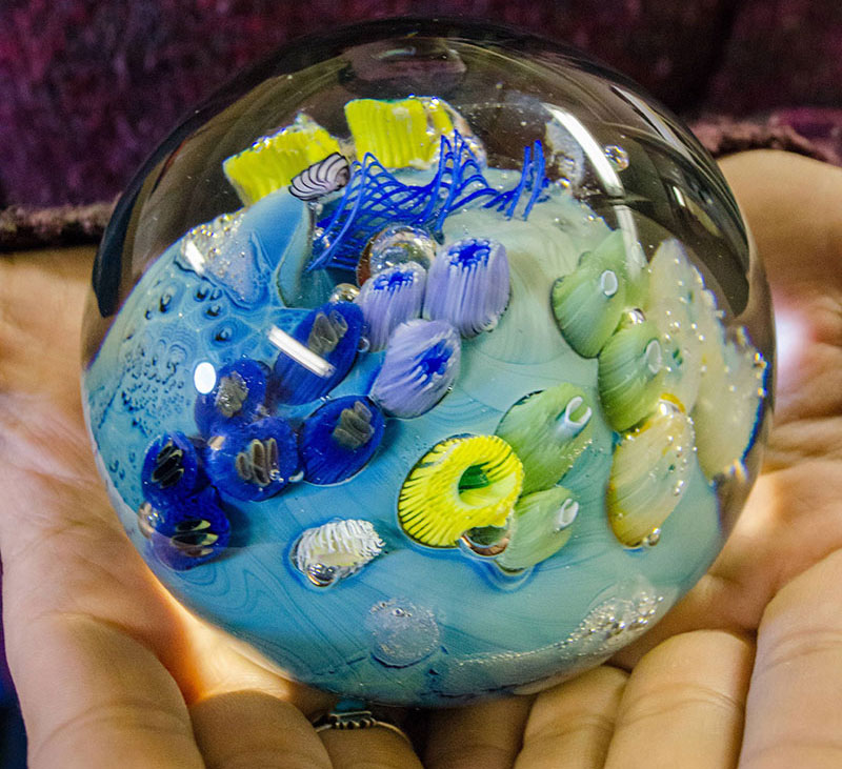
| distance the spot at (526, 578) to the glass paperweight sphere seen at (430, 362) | 3.4 cm |
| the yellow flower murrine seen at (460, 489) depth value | 18.8 cm |
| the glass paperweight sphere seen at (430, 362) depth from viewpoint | 18.5 cm |
